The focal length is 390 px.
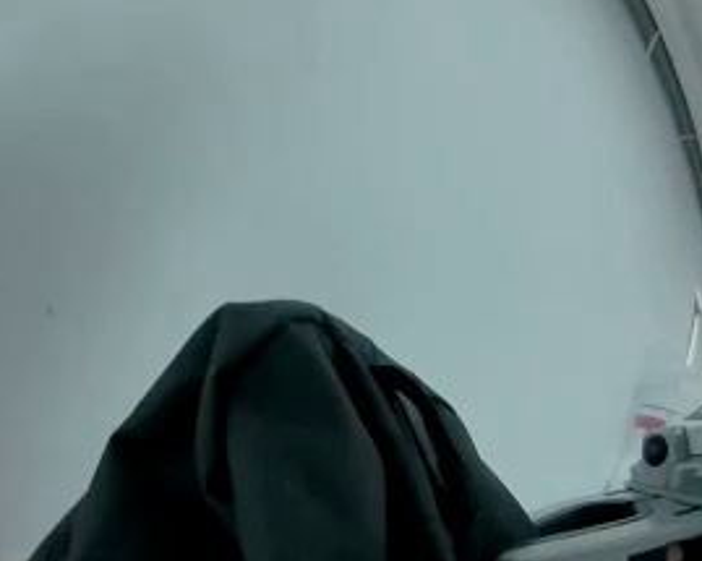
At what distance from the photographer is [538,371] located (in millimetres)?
871

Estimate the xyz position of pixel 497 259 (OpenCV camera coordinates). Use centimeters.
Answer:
(28.9, -4.9, 78.0)

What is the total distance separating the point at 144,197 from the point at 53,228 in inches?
3.88

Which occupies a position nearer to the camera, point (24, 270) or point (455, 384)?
point (24, 270)

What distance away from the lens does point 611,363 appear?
1.192 metres

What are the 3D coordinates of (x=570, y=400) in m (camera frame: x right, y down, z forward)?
(0.615, 0.304, 0.982)

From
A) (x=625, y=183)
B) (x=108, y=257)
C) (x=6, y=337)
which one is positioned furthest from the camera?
(x=625, y=183)

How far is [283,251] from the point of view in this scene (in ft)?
1.628

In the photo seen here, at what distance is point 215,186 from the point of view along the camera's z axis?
1.474ft

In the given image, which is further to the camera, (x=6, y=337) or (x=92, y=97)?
(x=92, y=97)

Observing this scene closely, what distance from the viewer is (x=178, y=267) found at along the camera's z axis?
0.414m

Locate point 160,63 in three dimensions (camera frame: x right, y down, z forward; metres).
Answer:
(-0.207, -0.256, 0.419)

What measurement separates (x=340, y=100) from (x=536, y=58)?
652 millimetres

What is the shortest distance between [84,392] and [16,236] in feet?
0.554

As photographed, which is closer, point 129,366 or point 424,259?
point 129,366

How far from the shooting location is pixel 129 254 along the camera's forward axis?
38.4 cm

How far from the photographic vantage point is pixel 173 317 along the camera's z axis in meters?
0.404

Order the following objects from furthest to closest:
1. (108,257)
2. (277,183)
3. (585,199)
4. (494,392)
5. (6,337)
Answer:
(585,199) → (494,392) → (277,183) → (108,257) → (6,337)

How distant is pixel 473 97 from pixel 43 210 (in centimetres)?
73.2

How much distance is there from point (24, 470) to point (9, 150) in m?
0.319

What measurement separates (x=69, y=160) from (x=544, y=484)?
1162 millimetres

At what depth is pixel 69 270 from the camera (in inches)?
13.60

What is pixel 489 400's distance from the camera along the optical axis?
0.743 metres
